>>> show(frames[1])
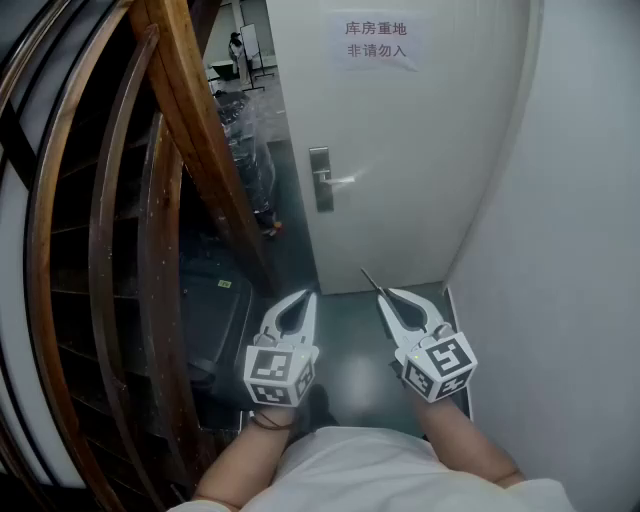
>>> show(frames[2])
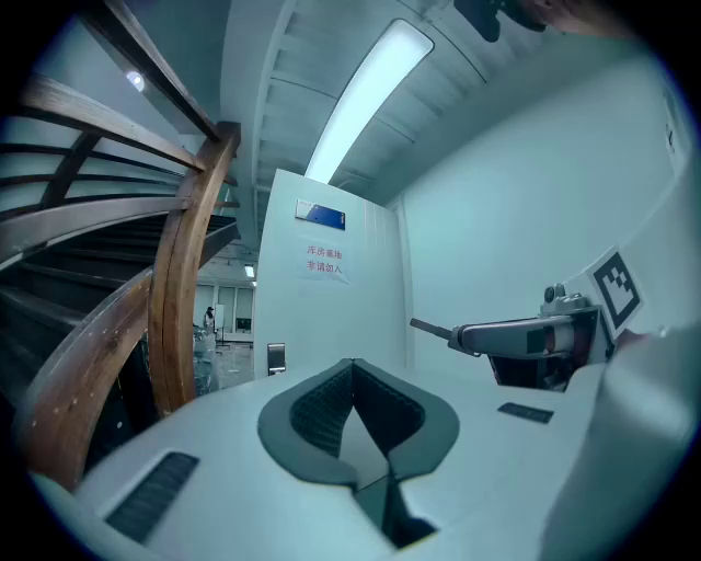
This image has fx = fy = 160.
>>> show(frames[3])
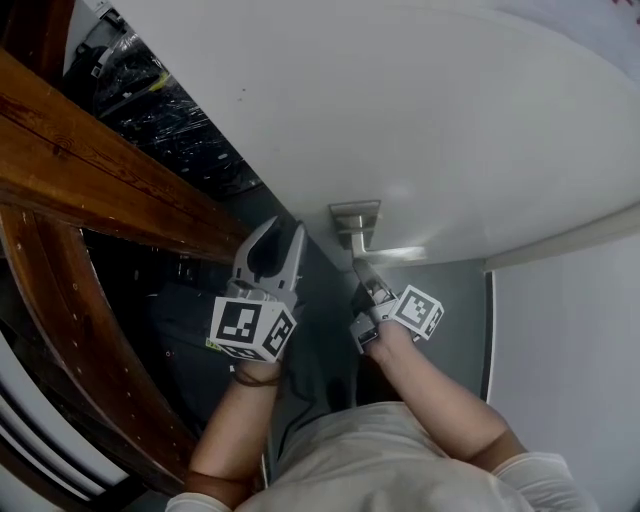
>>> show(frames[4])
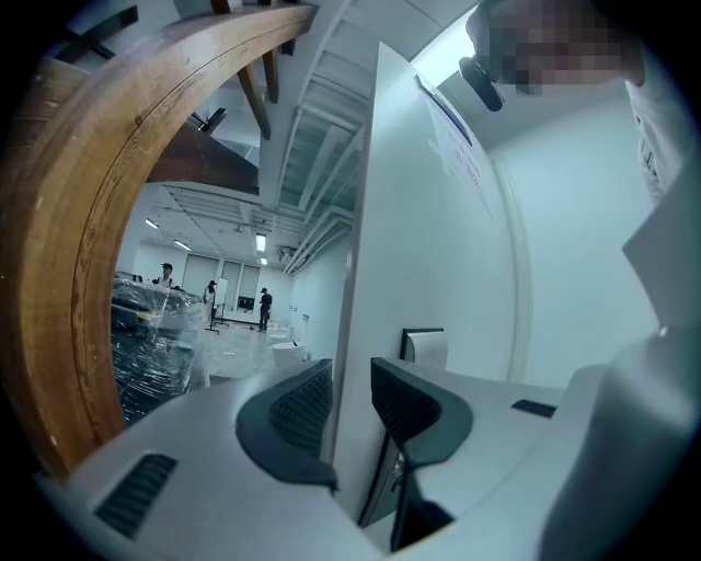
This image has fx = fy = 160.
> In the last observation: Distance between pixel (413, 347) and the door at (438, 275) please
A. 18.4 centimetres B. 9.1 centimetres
B. 9.1 centimetres
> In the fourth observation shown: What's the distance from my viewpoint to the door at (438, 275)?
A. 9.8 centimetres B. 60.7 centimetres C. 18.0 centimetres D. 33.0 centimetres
C. 18.0 centimetres
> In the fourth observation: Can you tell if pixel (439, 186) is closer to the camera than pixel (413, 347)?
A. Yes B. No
B. No
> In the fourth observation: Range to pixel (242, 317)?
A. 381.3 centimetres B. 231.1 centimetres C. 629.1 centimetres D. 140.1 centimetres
A. 381.3 centimetres
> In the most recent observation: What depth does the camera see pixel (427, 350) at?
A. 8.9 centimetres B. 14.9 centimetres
B. 14.9 centimetres
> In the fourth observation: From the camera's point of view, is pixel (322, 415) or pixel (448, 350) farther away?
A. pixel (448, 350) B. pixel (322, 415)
A. pixel (448, 350)
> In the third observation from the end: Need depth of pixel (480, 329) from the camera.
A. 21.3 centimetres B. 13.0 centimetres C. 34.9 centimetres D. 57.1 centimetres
B. 13.0 centimetres
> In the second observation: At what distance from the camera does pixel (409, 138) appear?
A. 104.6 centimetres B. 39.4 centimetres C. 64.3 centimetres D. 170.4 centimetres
A. 104.6 centimetres
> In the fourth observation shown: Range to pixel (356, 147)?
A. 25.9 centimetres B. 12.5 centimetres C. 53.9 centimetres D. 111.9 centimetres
D. 111.9 centimetres
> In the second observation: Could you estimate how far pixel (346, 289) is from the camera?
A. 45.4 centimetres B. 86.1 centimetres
B. 86.1 centimetres
